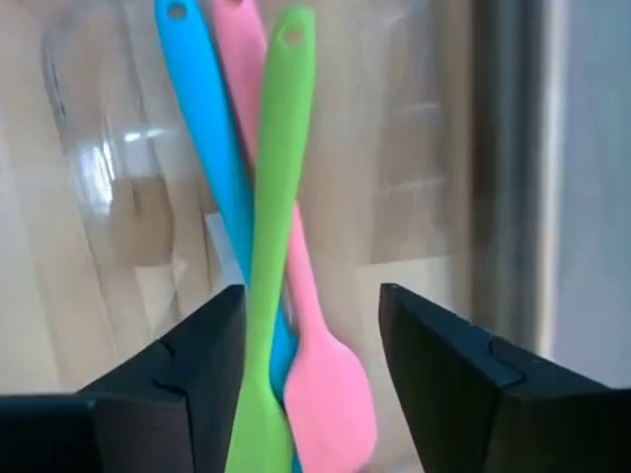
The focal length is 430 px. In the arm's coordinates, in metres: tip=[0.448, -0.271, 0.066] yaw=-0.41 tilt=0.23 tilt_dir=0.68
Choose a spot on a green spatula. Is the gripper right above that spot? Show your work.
Green spatula: at (271, 250)
Where the gripper would land: (290, 256)
Offset right in the image ~ -0.007 m
Offset up in the image ~ 0.004 m
Image right, in the arm's axes = (cos(yaw), sin(yaw)) = (cos(-0.41), sin(-0.41)) = (0.917, -0.399)
Image up, in the arm's axes = (-sin(yaw), cos(yaw)) = (0.399, 0.917)
Move = offset right * image right + offset up * image up = -0.007 * (0.917, -0.399) + 0.004 * (0.399, 0.917) = (-0.005, 0.006) m
New position = tip + move = (0.448, -0.271) + (-0.005, 0.006) = (0.443, -0.265) m
Distance to move = sqrt((-0.005)**2 + 0.006**2) = 0.008 m
Lined up (within 0.02 m)? 0.008 < 0.02, so yes
